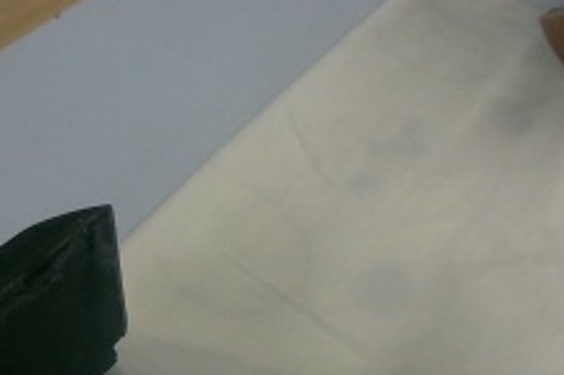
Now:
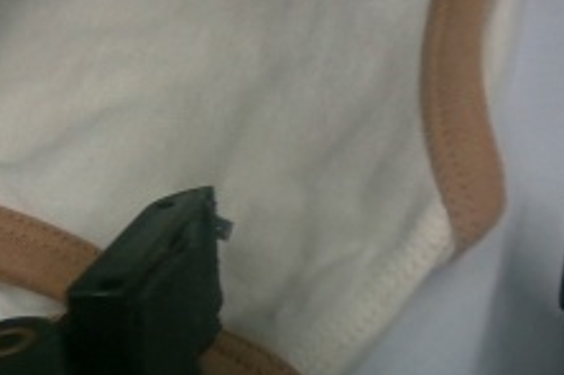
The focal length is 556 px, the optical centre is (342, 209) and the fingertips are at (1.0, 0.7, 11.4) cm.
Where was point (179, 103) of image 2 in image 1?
out of view
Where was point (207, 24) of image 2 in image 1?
[562, 331]
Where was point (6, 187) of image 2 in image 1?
out of view
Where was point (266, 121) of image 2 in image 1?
out of view
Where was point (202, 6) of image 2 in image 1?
[556, 315]
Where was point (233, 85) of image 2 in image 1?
out of view
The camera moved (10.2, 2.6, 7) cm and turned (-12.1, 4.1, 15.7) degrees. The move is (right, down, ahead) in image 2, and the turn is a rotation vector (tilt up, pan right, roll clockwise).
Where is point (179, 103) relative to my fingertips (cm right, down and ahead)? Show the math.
In image 1: out of view, so can't triangulate
Depth: about 12.8 cm
Right of the camera = (x - centre x) * depth / focal length = (179 - 342) * 12.8 / 556 = -3.8 cm
Down from the camera = (y - centre y) * depth / focal length = (103 - 209) * 12.8 / 556 = -2.4 cm
Offset = (right, down, depth) - fingertips = (-3.8, -2.4, 12.8) - (1.0, 0.7, 11.4) = (-4.8, -3.1, 1.4) cm
Would closing now pinch that exact spot? no
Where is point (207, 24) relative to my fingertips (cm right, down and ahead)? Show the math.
In image 1: (562, 331)
Lens distortion: small
Without the rotation = (562, 331) rotated by (12.1, -4.1, -15.7) degrees = (523, 156)
Parallax in x = 523 - 207 = 316 px
Pixels from centre = 523 - 342 = 181 px
Depth = (focal length * move right - pixels from centre * move ahead) / parallax = (556 * 10.2 - 181 * 7) / 316 = (5671.2 - 1267) / 316 = 4404.2 / 316 = 13.9 cm
Right of the camera = (x - centre x) * depth / focal length = (207 - 342) * 13.9 / 556 = -3.4 cm
Down from the camera = (y - centre y) * depth / focal length = (24 - 209) * 13.9 / 556 = -4.6 cm
Offset = (right, down, depth) - fingertips = (-3.4, -4.6, 13.9) - (1.0, 0.7, 11.4) = (-4.4, -5.3, 2.5) cm
Would closing now pinch that exact spot? no
